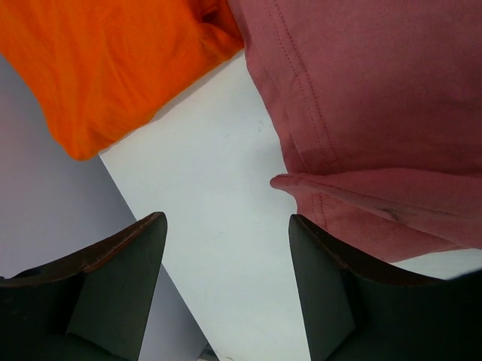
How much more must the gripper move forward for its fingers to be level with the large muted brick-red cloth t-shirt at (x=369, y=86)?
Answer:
Around 2.1 inches.
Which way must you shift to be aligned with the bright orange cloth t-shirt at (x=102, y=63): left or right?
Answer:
Left.
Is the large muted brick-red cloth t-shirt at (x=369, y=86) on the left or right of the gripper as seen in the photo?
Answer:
Right.
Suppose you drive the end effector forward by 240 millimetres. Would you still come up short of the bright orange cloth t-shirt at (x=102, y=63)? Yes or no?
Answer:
No.
